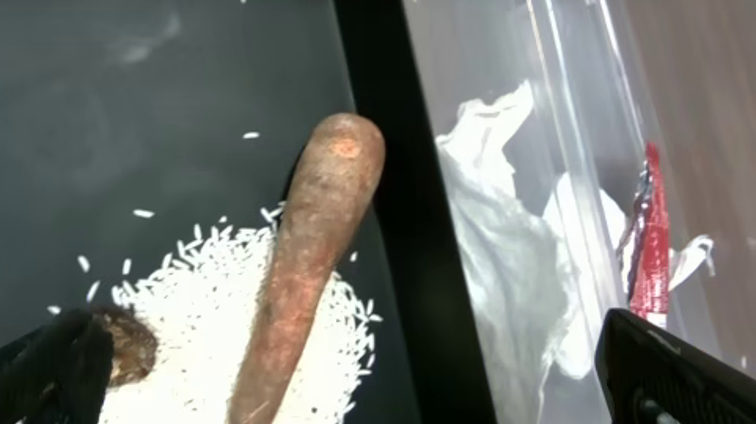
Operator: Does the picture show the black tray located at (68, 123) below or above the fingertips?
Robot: above
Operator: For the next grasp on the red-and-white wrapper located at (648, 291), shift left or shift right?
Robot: right
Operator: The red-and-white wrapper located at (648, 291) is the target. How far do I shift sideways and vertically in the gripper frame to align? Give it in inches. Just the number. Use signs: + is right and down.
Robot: 5.9, 4.1
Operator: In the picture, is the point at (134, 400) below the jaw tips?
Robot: yes
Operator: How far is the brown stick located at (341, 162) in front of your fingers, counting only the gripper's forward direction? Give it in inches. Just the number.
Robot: 4.2
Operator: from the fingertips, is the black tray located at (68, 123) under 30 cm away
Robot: yes
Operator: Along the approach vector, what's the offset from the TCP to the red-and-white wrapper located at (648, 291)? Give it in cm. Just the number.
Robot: 13.2
